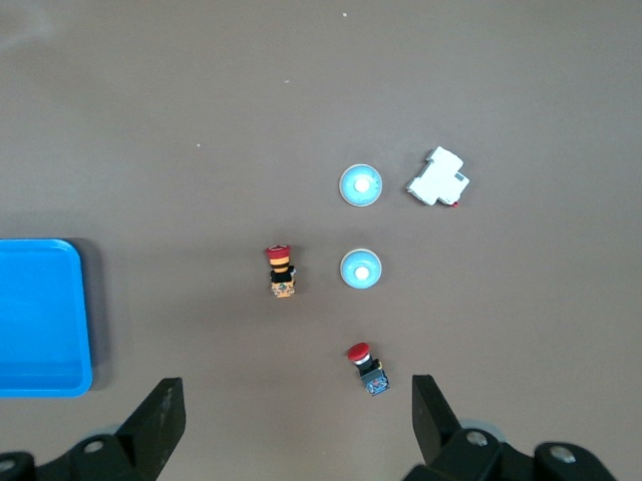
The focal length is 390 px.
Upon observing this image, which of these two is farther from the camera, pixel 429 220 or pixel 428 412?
pixel 429 220

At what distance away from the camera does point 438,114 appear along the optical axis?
58.1 centimetres

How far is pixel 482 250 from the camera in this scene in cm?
60.5

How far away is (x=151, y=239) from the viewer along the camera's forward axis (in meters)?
0.625

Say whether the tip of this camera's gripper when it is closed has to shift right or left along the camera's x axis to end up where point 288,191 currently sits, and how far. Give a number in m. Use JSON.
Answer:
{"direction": "left", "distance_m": 0.044}

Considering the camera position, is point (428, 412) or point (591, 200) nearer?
point (428, 412)

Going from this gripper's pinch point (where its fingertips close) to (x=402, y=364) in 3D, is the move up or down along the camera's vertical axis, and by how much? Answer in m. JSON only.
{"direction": "down", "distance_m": 0.141}

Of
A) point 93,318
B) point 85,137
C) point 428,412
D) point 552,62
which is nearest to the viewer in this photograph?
point 428,412

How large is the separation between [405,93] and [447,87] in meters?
0.063

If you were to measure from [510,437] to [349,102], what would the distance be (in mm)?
607

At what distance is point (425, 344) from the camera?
0.630 m

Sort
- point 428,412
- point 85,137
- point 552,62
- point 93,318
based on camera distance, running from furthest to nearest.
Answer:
point 93,318, point 85,137, point 552,62, point 428,412

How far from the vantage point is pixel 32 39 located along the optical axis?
59.0cm

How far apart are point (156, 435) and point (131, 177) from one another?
1.881ft

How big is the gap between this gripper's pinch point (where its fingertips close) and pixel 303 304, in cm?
46.8

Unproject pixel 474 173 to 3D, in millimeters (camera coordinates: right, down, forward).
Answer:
(231, -104, 589)

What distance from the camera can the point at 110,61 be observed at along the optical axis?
1.936 feet

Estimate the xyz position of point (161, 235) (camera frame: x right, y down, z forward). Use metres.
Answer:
(-0.261, -0.010, 0.624)

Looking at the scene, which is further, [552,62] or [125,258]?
[125,258]

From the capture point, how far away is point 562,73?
0.564 metres

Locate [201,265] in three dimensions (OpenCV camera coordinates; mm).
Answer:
(-198, 37, 627)

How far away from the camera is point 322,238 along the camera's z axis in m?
0.615

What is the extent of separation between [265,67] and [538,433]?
2.417 feet

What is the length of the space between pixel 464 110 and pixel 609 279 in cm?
34.8

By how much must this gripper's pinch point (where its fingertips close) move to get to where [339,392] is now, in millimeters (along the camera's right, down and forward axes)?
(38, 192, 484)

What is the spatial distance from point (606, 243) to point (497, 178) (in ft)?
0.652

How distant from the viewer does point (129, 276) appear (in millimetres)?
635
